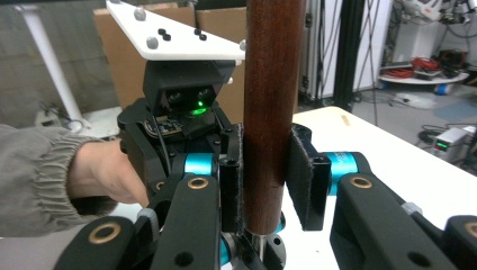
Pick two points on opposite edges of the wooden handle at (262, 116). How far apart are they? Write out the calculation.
True size ≈ 1.7 cm
Edges: (245, 116), (292, 117)
Size in pixels = √((292 - 245)² + (117 - 116)²) = 47 px
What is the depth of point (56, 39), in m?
2.206
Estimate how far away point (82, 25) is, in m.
2.267
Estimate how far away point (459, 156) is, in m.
1.418
